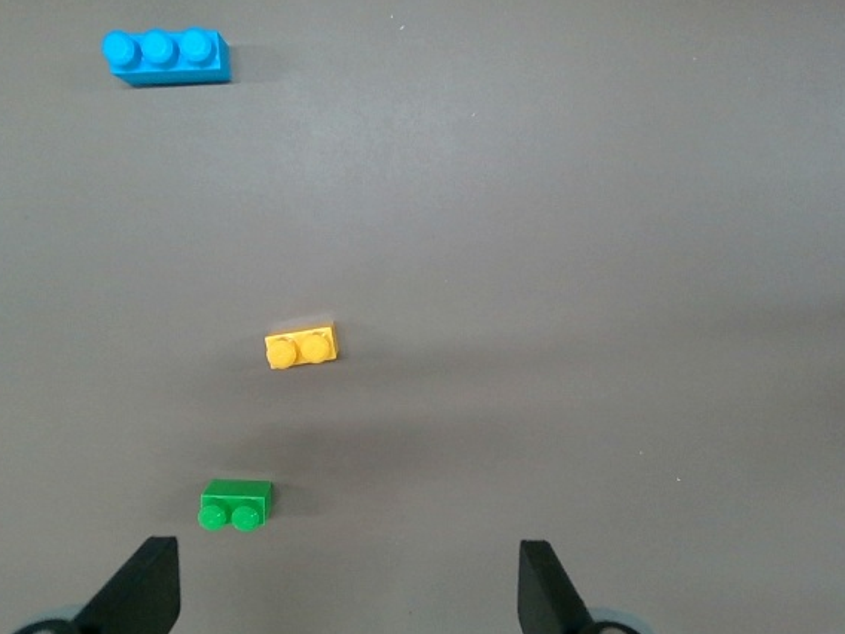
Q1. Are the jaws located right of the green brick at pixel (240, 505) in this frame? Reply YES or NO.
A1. YES

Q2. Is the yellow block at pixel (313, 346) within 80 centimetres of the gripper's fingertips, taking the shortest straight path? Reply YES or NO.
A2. YES

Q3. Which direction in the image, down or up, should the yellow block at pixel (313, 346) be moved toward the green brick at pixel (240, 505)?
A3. down

